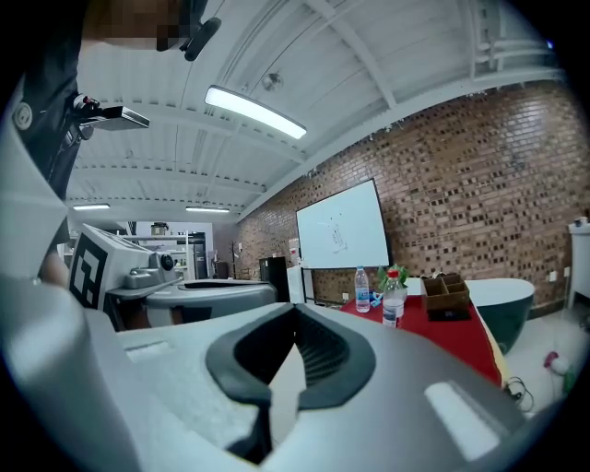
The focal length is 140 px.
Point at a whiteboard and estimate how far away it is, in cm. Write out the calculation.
Location: (341, 229)
Edges: (336, 194), (346, 267)
Size in the image = √((346 - 336)² + (267 - 194)²) = 74 px
Physical size ≈ 88.9 cm
Distance from the camera = focal length · physical size / size in the image = 140 · 88.9 / 74 = 168.2 cm
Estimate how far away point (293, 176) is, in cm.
272.6
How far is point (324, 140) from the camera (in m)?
2.223
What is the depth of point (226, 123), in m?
1.521
